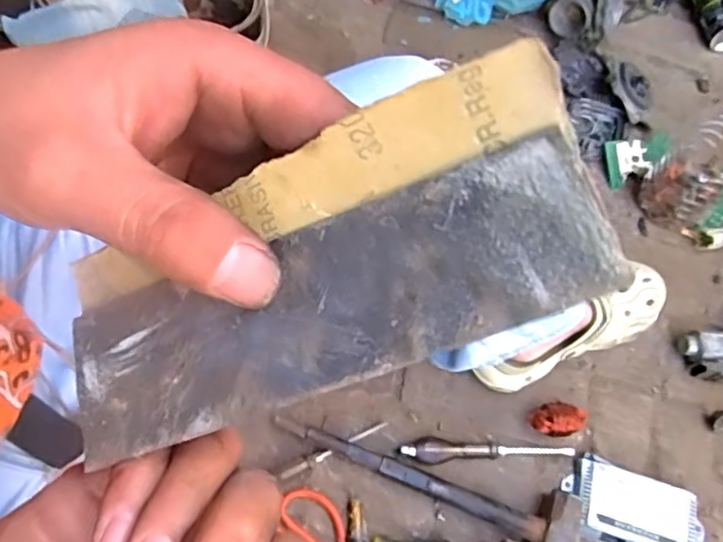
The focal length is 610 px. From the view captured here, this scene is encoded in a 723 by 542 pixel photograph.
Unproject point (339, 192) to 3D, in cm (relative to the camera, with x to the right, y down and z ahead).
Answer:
(-0.5, -1.9, 14.8)

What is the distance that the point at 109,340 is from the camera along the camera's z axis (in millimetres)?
165

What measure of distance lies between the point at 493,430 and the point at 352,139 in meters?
0.679

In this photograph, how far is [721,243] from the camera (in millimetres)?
877

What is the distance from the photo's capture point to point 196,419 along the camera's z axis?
148 millimetres

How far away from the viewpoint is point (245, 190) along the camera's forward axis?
0.157 meters

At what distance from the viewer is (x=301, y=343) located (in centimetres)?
14.3

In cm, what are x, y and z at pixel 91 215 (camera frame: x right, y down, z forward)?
(-6.1, -1.3, 13.4)

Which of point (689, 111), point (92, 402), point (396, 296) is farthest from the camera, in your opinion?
point (689, 111)

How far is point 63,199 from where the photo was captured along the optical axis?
134 mm

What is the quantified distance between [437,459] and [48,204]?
665 mm

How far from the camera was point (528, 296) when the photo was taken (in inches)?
4.85

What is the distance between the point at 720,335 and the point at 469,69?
2.650 feet

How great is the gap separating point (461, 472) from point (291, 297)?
65.1cm

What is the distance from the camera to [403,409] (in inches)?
30.33

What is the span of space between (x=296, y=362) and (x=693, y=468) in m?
0.776

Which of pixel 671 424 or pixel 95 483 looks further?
pixel 671 424

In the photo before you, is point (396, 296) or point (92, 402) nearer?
point (396, 296)

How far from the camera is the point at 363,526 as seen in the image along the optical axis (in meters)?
0.697

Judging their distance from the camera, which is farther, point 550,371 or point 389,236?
point 550,371

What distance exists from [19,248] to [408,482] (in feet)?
1.591

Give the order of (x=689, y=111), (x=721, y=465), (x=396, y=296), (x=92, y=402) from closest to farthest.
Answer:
(x=396, y=296) → (x=92, y=402) → (x=721, y=465) → (x=689, y=111)

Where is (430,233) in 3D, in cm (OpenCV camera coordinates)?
(1.5, -0.8, 13.4)
